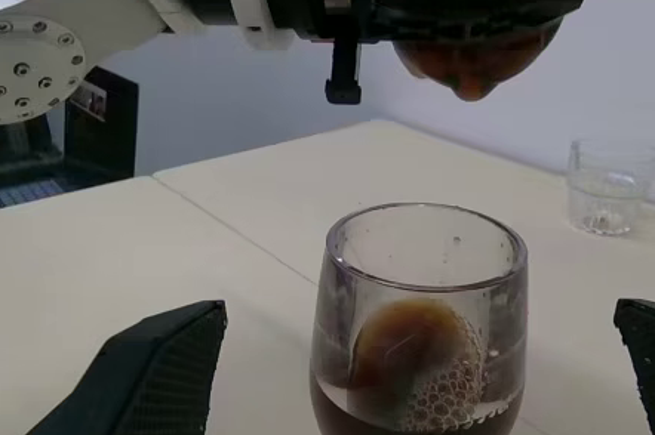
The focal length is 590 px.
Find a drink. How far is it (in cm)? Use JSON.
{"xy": [418, 415], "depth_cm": 17.2}
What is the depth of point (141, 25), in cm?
23.3
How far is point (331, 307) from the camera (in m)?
0.181
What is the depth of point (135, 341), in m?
0.076
